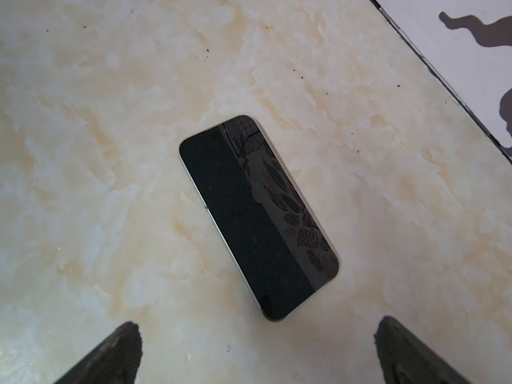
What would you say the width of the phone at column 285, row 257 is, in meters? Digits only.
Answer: 0.070
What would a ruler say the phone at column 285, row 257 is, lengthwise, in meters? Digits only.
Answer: 0.145
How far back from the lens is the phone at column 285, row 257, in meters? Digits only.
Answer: 0.184
